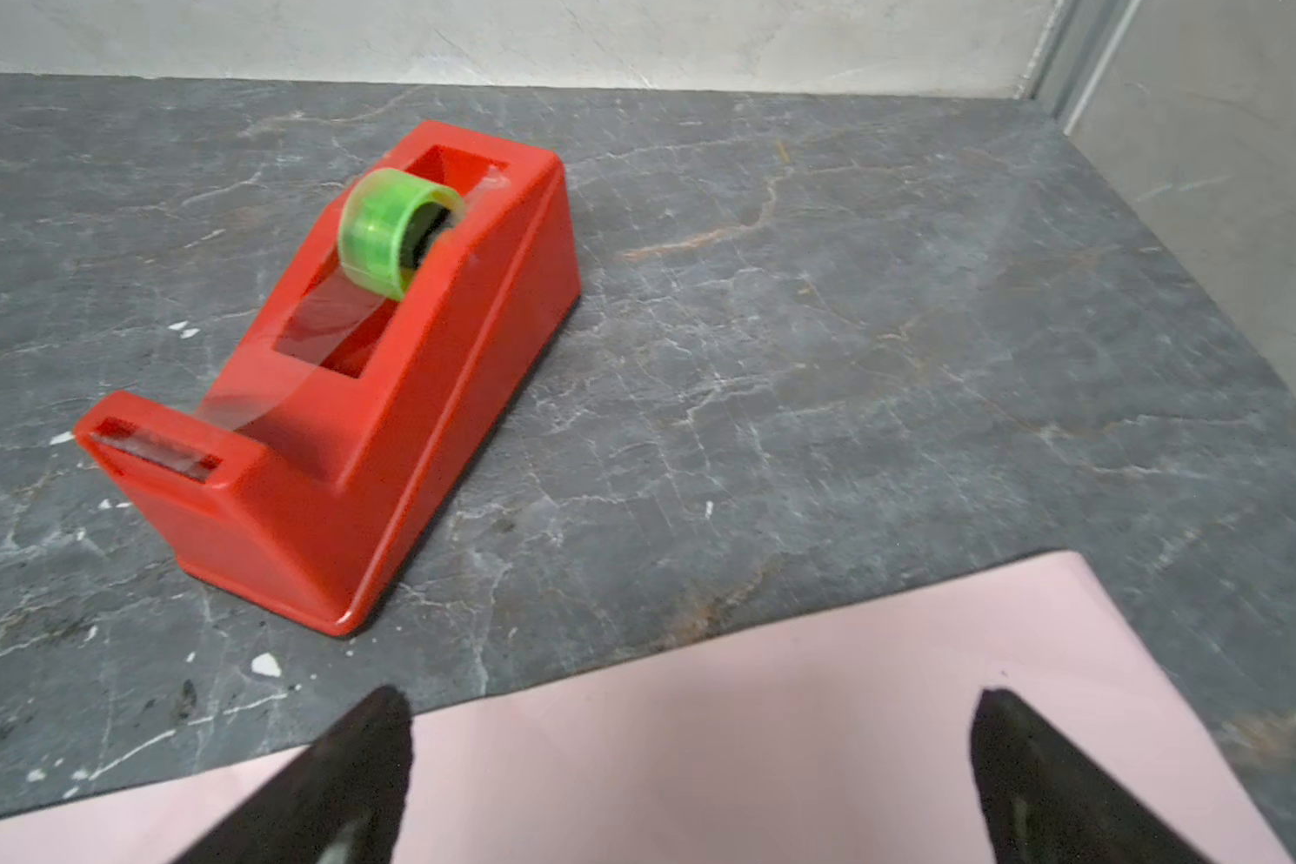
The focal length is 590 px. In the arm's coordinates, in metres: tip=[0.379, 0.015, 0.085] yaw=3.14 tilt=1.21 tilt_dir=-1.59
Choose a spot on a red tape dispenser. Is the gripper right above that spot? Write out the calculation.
Red tape dispenser: pixel (290, 490)
Spot straight below the gripper: (675, 802)
Error right in the picture: about -0.093 m
Error up in the picture: about 0.049 m
Picture right, in the arm's axes = (cos(yaw), sin(yaw)) = (cos(3.14), sin(3.14)) = (-1.000, 0.002)
Picture up, in the arm's axes = (-sin(yaw), cos(yaw)) = (-0.002, -1.000)
Move = error right * picture right + error up * picture up = -0.093 * (-1.000, 0.002) + 0.049 * (-0.002, -1.000) = (0.093, -0.049) m
Target = tip + move = (0.379, 0.015) + (0.093, -0.049) = (0.472, -0.034) m
Distance to move = sqrt(0.093^2 + (-0.049)^2) = 0.105 m
Lined up (within 0.02 m)? 0.105 >= 0.02, so no
